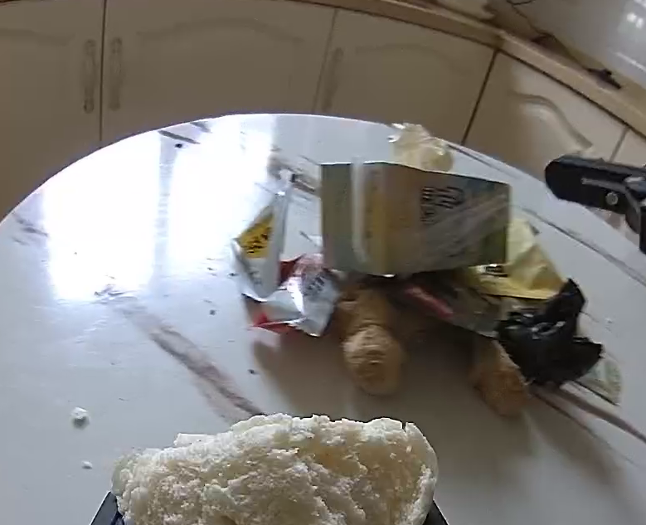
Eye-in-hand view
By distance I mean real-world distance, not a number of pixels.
range the point at [609, 300] to the point at [282, 281] ... 9.9 inches.
depth at the point at [282, 281] ... 9.4 inches.
the point at [609, 300] farther than the point at [305, 271] by ... 4.3 inches.
the point at [188, 307] z distance from camera ... 9.5 inches.
camera distance difference the point at [550, 21] vs the point at [357, 6] ... 25.3 inches.
